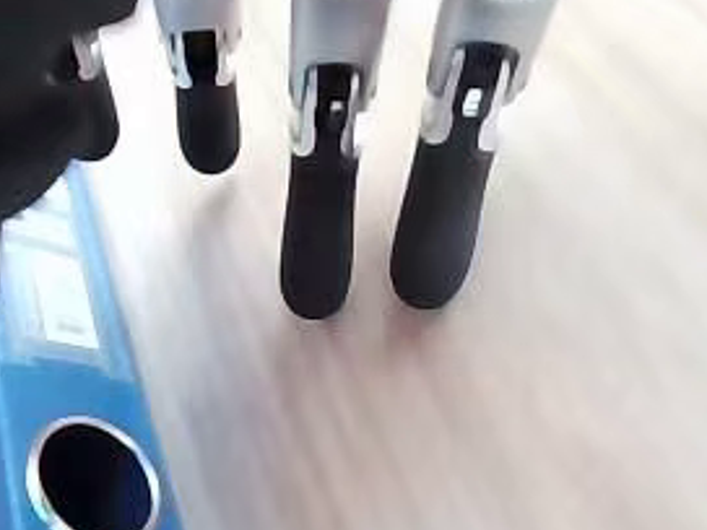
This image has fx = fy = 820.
pixel (508,468) range from camera: 0.12 m
camera depth of pixel (341,151): 0.14 m
pixel (539,201) vs pixel (703,466) nearer: pixel (703,466)
measured depth of pixel (583,494): 0.11 m
pixel (544,479) distance from lens: 0.12 m
depth at pixel (596,336): 0.13 m
